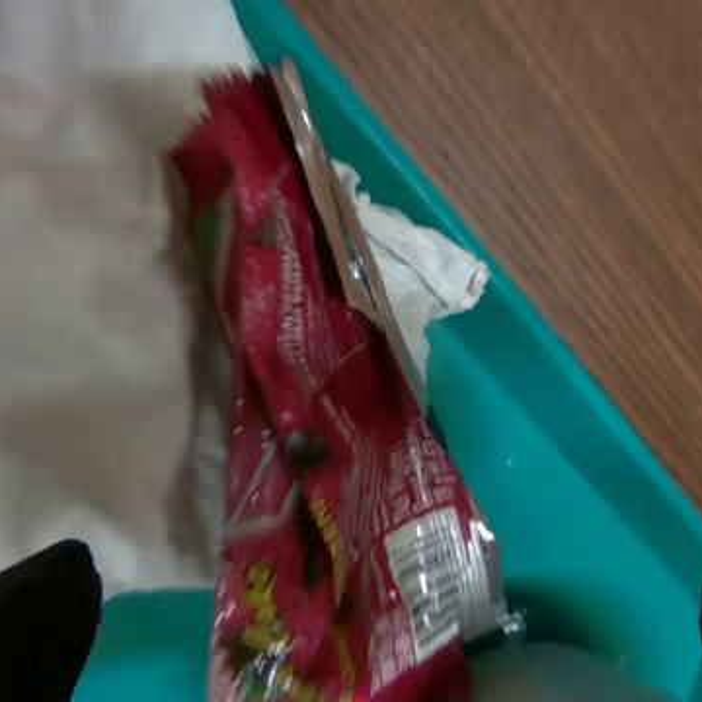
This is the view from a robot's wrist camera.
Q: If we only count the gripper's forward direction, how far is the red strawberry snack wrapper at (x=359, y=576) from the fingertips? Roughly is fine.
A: 0.02 meters
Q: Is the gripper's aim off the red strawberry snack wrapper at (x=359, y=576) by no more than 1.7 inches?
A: Yep
